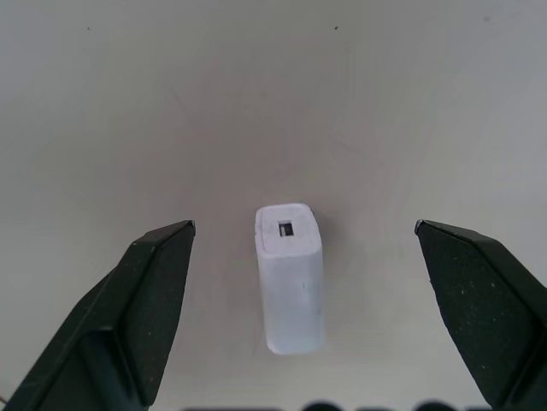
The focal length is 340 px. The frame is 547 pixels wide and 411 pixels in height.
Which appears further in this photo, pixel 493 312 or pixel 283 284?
pixel 283 284

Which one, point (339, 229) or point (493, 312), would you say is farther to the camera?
point (339, 229)

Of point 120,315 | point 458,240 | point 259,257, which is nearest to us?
point 120,315

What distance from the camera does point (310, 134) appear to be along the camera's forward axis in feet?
0.41

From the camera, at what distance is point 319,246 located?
111 mm

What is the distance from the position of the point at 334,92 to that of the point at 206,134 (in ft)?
0.16

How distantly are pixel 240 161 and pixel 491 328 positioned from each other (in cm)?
9.2

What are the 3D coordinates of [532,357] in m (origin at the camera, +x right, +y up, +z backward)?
(0.047, -0.027, -0.061)

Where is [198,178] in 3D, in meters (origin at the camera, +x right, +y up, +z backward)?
(-0.028, 0.011, -0.128)

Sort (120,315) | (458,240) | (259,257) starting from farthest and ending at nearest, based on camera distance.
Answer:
(259,257)
(458,240)
(120,315)

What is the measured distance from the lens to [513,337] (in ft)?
0.21

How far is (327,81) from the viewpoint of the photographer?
11.7cm

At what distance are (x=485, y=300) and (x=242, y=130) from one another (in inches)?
3.54

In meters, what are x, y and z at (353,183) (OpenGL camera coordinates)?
(0.031, 0.009, -0.130)

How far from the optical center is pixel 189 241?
0.335ft

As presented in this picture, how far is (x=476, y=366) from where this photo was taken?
0.07 metres

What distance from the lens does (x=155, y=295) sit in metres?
0.07

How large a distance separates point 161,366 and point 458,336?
71 mm

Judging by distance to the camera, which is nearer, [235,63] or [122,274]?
[122,274]

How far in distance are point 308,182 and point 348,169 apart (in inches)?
0.62

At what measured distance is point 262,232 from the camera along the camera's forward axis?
117mm

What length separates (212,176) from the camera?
128 mm

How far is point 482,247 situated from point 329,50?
78mm
